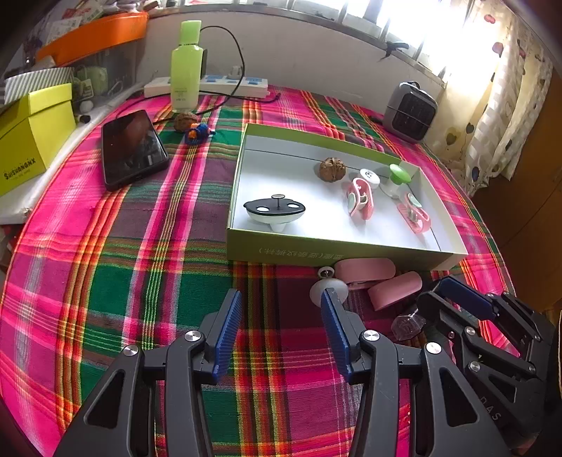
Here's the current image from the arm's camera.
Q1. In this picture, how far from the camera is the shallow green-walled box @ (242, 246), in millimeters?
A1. The camera is 136 millimeters from the shallow green-walled box @ (242, 246).

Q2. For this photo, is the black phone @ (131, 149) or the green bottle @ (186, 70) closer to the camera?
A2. The black phone, I think.

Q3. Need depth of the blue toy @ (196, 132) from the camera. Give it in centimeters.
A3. 21.6 centimeters from the camera.

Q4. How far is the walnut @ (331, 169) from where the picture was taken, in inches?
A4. It's 8.4 inches away.

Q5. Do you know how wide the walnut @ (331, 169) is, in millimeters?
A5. Something like 29 millimeters.

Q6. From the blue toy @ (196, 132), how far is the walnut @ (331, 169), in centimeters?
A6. I'd say 15.9 centimeters.

